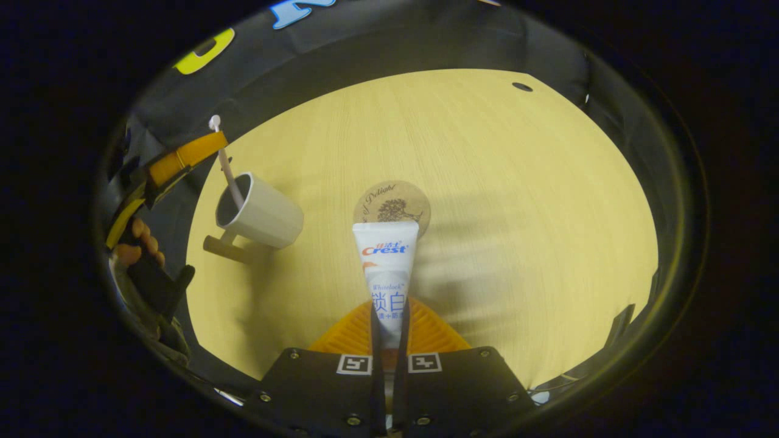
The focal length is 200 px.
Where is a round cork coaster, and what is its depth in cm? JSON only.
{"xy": [393, 202], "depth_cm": 21.9}
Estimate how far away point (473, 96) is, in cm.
27.7
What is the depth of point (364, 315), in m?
0.12
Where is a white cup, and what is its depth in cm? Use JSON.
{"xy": [266, 221], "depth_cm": 17.3}
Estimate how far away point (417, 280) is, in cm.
18.7
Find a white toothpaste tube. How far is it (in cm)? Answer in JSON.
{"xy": [391, 278], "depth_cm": 12.6}
